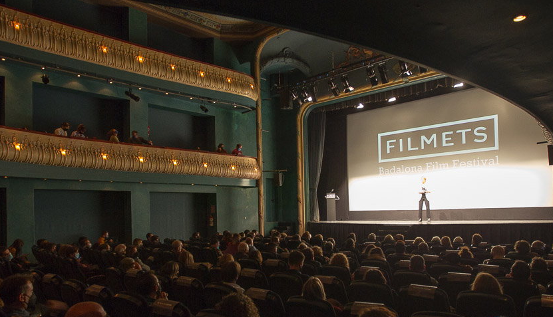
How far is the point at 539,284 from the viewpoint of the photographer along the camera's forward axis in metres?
4.63

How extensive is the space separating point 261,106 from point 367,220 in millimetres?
6891

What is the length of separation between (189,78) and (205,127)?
130 inches

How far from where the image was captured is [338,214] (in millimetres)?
17954

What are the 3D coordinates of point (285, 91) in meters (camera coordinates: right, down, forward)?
(0.37, -2.63, 16.47)

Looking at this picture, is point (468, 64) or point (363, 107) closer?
point (468, 64)

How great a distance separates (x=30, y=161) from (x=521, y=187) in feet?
46.9

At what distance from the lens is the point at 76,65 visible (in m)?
12.2

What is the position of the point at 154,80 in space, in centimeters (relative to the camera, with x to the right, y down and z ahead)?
(-406, -260, 1404)

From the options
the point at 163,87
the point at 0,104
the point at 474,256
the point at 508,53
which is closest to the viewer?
the point at 508,53

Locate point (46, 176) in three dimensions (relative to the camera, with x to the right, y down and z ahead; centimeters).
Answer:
(-614, 49, 1131)

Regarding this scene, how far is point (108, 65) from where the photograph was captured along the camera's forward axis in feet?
42.4

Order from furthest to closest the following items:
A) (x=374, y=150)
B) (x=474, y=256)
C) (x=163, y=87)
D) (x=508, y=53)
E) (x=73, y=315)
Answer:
(x=374, y=150) > (x=163, y=87) > (x=474, y=256) > (x=508, y=53) > (x=73, y=315)

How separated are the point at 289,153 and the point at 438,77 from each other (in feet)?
24.9

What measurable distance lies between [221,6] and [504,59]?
103 inches

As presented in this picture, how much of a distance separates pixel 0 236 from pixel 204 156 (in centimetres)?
652

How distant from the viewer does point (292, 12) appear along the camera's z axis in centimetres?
274

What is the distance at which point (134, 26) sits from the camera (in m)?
15.1

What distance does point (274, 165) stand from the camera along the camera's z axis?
1922 cm

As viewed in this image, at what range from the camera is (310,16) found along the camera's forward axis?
281 centimetres

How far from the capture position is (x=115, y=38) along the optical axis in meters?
13.2

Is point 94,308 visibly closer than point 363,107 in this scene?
Yes
